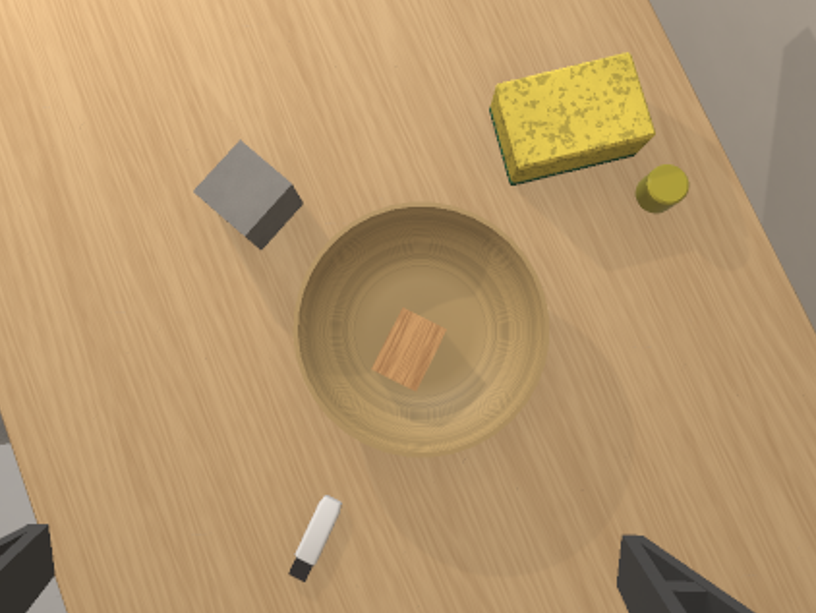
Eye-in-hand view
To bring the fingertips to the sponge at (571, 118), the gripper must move 12 centimeters to the right, 8 centimeters up and 33 centimeters forward.
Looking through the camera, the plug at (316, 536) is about 40 centimeters away.
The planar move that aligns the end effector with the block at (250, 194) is 8 centimeters to the left and 4 centimeters up.
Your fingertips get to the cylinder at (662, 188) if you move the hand 18 centimeters to the right, 4 centimeters up and 33 centimeters forward.
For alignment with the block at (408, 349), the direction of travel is right.
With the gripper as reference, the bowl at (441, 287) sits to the right.
